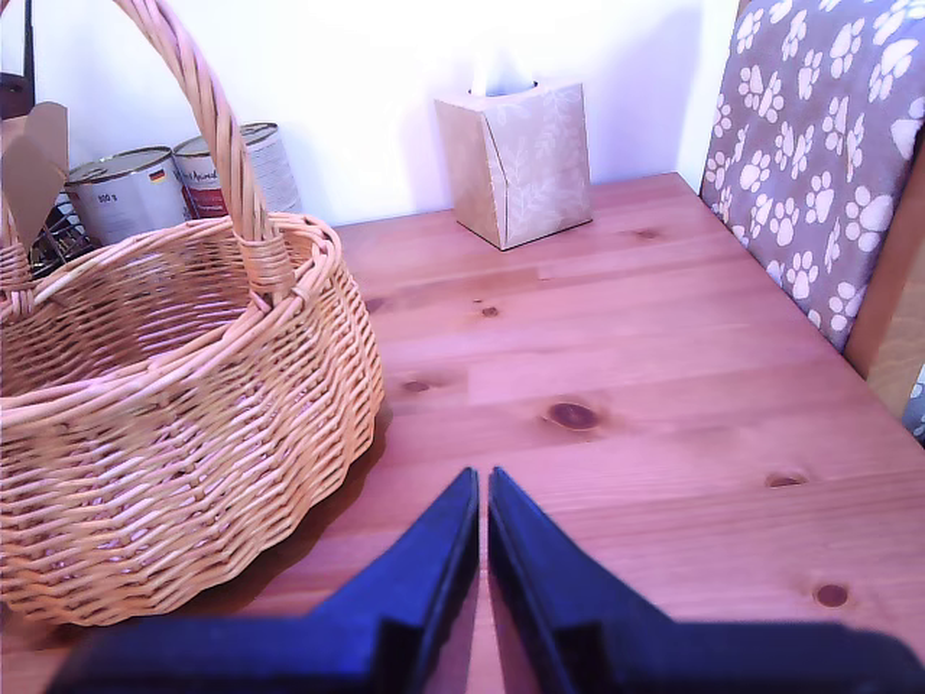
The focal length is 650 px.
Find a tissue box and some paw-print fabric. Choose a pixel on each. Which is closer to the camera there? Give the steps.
Tissue box: at (519, 162), depth ~ 56.0 cm
Paw-print fabric: at (830, 145), depth ~ 40.1 cm
Depths: 40.1 < 56.0
Answer: paw-print fabric
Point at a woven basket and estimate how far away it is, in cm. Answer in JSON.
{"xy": [175, 391], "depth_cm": 24.0}
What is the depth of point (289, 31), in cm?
63.1
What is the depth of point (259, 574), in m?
0.309
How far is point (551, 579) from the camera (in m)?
0.087
